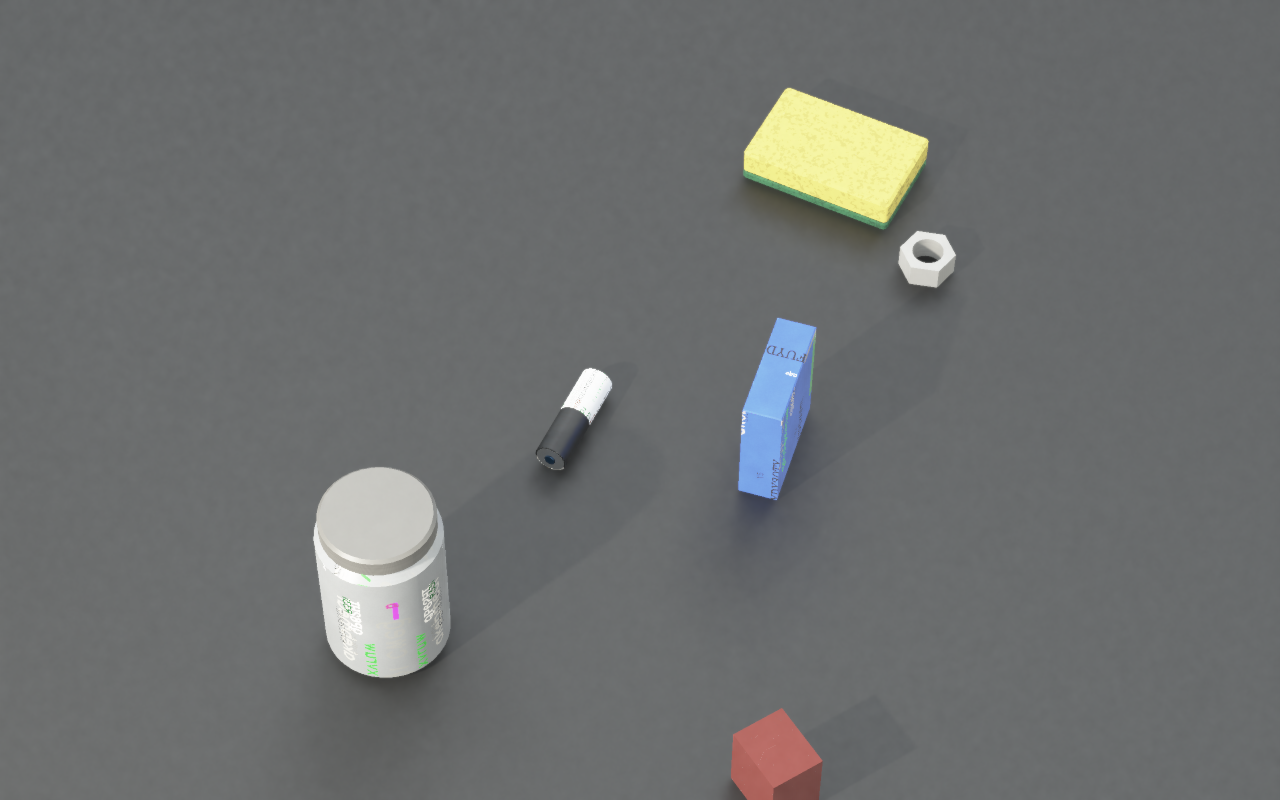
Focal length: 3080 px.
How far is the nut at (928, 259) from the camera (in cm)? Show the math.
Actual size: about 3.7 cm
Endpoints: (899, 255), (954, 263)
Size in the image = sqrt((954 - 899)^2 + (263 - 255)^2) = 56 px
Depth = focal length * actual size / size in the image = 3080 * 3.7 / 56 = 203.5 cm
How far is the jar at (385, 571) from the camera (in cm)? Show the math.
Actual size: about 7.3 cm
Endpoints: (319, 576), (446, 567)
Size in the image = sqrt((446 - 319)^2 + (576 - 567)^2) = 127 px
Depth = focal length * actual size / size in the image = 3080 * 7.3 / 127 = 177.0 cm
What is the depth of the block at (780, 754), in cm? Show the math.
Actual size: about 5.0 cm
Endpoints: (732, 754), (817, 754)
Size in the image = 817 - 732 = 85 px
Depth = focal length * actual size / size in the image = 3080 * 5.0 / 85 = 181.2 cm
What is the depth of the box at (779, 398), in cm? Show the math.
Actual size: about 11.2 cm
Endpoints: (746, 491), (806, 325)
Size in the image = sqrt((806 - 746)^2 + (491 - 325)^2) = 177 px
Depth = focal length * actual size / size in the image = 3080 * 11.2 / 177 = 194.9 cm
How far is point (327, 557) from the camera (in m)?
1.770
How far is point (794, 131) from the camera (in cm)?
208.4
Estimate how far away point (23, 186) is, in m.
2.083
